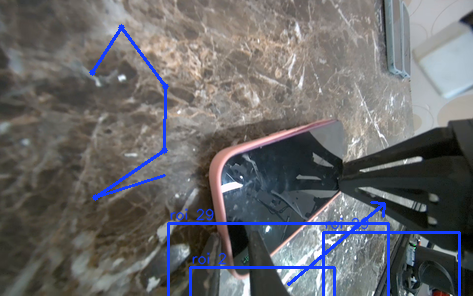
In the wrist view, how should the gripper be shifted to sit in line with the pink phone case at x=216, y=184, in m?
0.009 to the left and 0.032 up
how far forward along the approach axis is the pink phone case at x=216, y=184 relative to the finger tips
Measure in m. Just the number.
0.009
